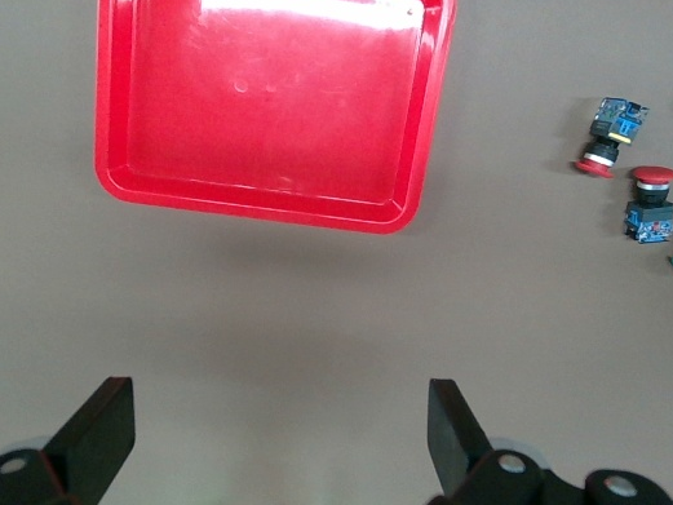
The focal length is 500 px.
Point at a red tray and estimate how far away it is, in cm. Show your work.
Location: (270, 80)
Endpoints: (97, 56), (437, 106)
Size in pixels = √((437 − 97)² + (106 − 56)²) = 344 px
Physical size ≈ 33.0 cm
Depth = focal length × physical size ÷ size in pixels = 500 × 33.0 ÷ 344 = 48.0 cm
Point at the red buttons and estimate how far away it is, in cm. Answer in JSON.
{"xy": [610, 134], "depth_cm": 49.7}
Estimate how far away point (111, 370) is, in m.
0.593
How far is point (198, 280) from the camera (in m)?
0.565
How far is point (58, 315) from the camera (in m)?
0.574
